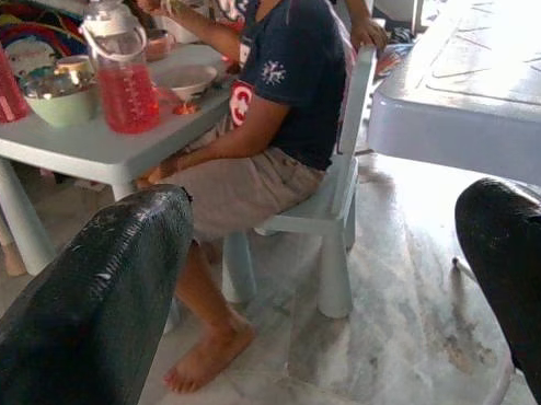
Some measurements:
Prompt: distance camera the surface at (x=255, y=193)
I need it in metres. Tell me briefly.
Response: The surface at (x=255, y=193) has a depth from the camera of 0.898m.

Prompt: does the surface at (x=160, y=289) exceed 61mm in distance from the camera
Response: Yes.

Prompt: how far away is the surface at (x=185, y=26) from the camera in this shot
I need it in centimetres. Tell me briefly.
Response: Along the camera's viewing axis, the surface at (x=185, y=26) is 104.5cm out.

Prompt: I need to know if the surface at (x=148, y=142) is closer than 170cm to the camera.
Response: Yes.

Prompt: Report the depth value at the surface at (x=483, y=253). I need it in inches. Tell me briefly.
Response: From where the picture was taken, the surface at (x=483, y=253) is about 3.5in away.

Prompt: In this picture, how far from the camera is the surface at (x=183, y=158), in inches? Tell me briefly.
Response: In camera coordinates, the surface at (x=183, y=158) has a depth of 38.0in.

